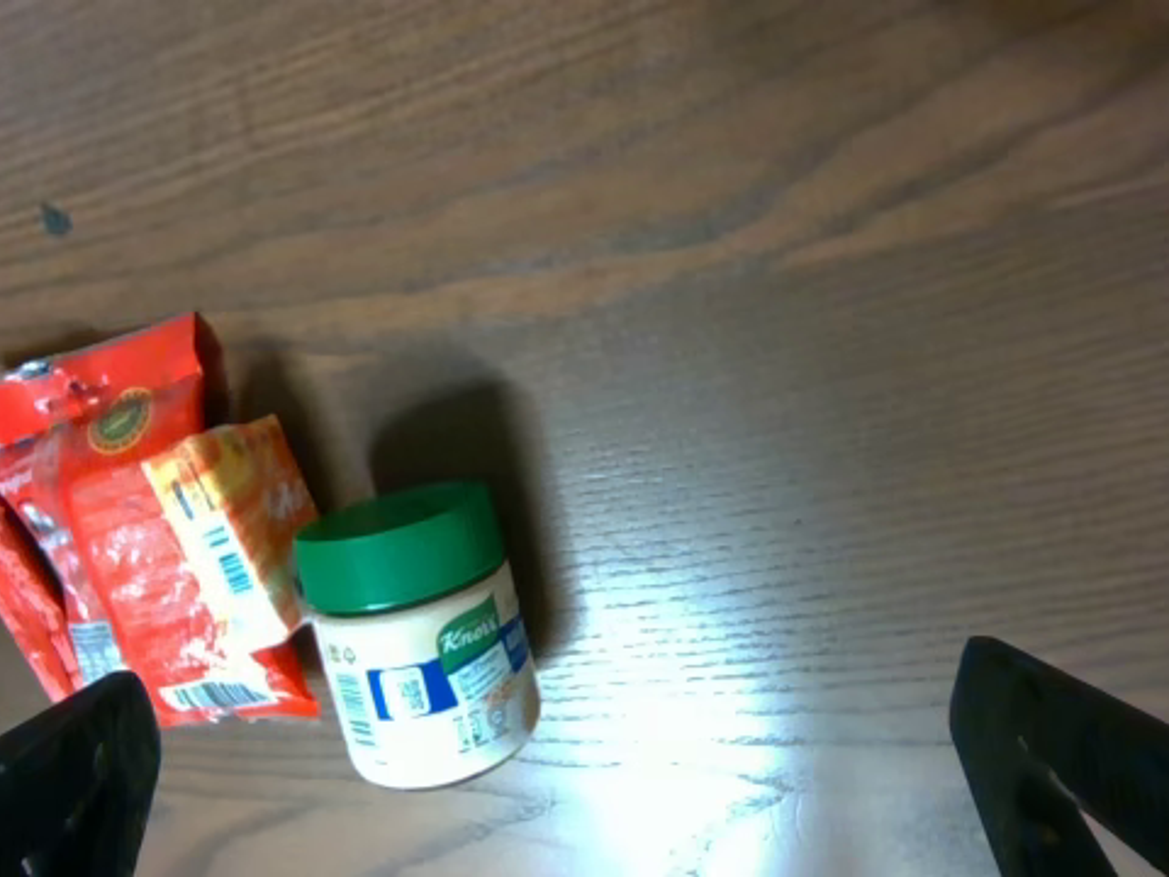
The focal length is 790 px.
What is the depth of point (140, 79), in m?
0.29
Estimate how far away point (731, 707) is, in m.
0.28
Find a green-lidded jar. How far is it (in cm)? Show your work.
Position in the image: (403, 563)
Endpoints: (324, 662), (518, 614)
Span in the image = √((518 − 324)² + (662 − 614)²) = 200 px
Physical span ≈ 6.2 cm
Distance from the camera = focal length × physical span ÷ span in the image = 790 × 6.2 ÷ 200 = 24.5 cm
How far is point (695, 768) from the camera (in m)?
0.29
